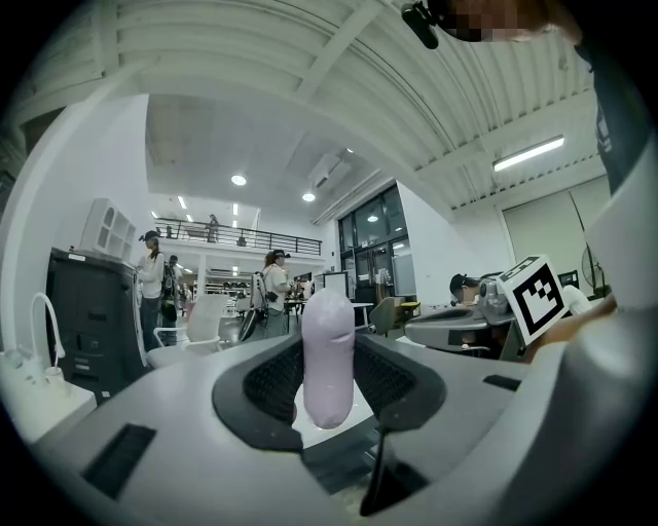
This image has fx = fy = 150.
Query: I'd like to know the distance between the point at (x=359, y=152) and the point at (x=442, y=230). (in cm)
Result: 310
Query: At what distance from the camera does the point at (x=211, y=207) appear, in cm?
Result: 581
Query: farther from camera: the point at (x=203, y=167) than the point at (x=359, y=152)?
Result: Yes.
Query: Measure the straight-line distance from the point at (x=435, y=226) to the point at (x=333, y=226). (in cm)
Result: 433
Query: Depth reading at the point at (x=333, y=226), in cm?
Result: 692
